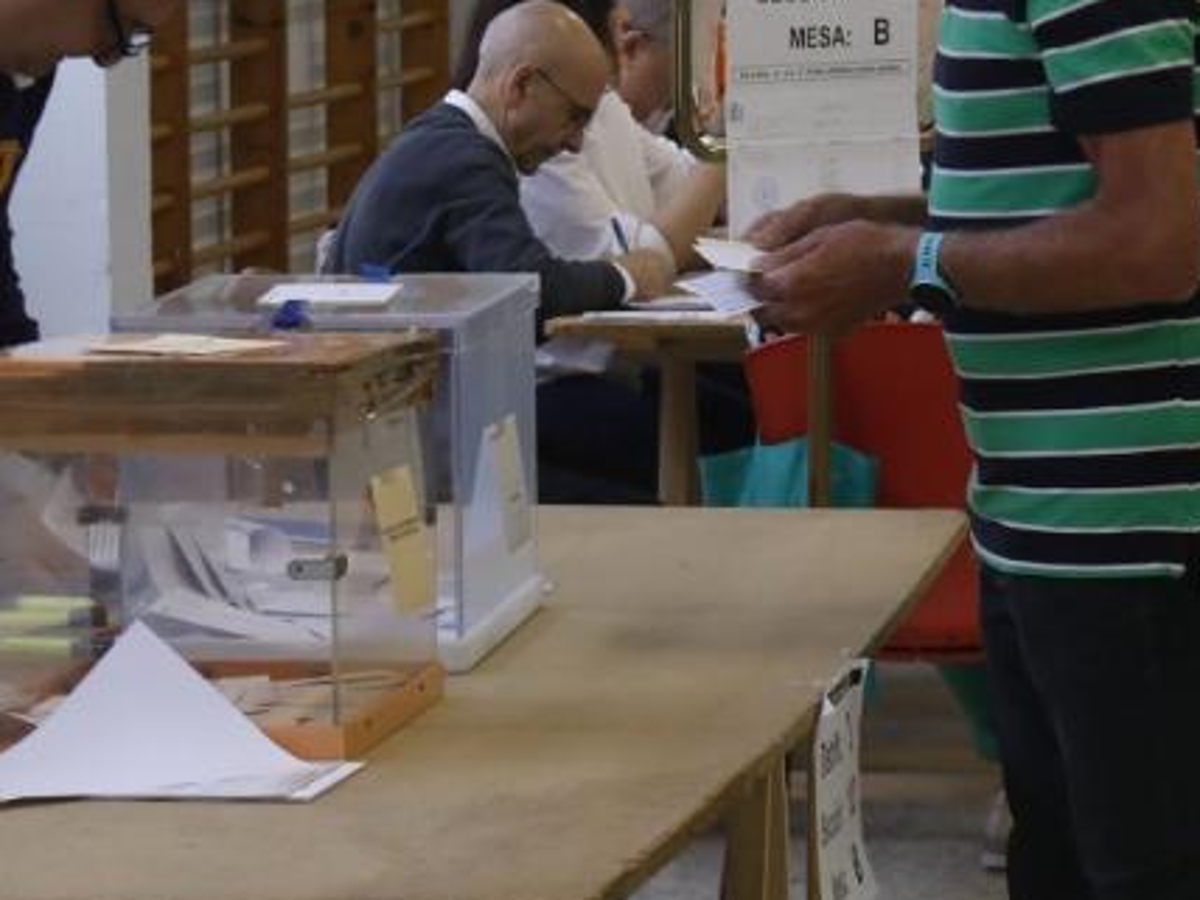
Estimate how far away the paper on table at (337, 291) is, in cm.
352.5
